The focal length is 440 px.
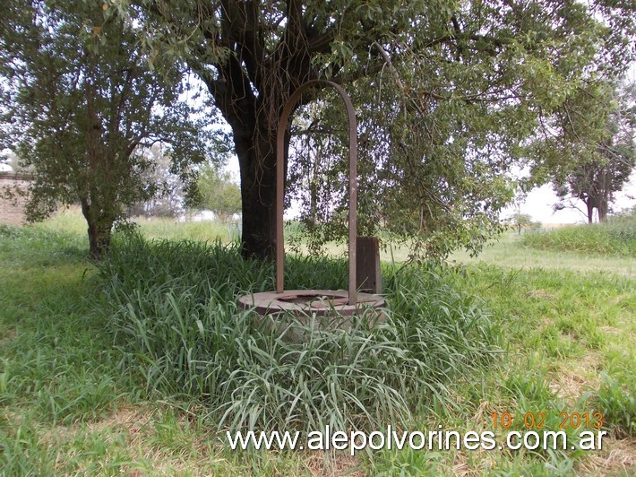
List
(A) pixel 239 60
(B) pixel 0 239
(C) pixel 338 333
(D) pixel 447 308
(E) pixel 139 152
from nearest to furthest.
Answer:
(C) pixel 338 333 → (D) pixel 447 308 → (A) pixel 239 60 → (E) pixel 139 152 → (B) pixel 0 239

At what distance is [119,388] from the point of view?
2.83 meters

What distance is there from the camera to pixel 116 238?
696cm

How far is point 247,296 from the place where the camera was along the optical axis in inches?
139

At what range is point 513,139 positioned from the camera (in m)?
4.53

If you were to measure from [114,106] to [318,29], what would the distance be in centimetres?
317

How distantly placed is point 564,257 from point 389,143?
8.01 m

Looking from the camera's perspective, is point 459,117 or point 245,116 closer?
point 459,117

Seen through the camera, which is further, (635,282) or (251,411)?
(635,282)

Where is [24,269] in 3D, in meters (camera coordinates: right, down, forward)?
(-4.94, 0.52, 7.45)

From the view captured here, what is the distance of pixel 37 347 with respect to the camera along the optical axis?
3.41 meters

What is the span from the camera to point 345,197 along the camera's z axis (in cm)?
491

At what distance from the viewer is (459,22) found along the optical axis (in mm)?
4949

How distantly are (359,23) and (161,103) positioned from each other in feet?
12.1

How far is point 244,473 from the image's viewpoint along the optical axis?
221cm

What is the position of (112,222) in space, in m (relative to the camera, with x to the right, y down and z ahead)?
(-3.04, -0.23, 6.53)

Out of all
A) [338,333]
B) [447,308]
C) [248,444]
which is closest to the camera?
[248,444]

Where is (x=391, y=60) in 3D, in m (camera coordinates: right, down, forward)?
(0.63, -1.55, 3.84)

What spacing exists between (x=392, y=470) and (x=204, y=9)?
391 centimetres

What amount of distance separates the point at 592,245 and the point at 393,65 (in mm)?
10615

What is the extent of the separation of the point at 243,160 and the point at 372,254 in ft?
9.11

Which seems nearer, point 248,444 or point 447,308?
point 248,444

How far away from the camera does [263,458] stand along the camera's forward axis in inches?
89.1
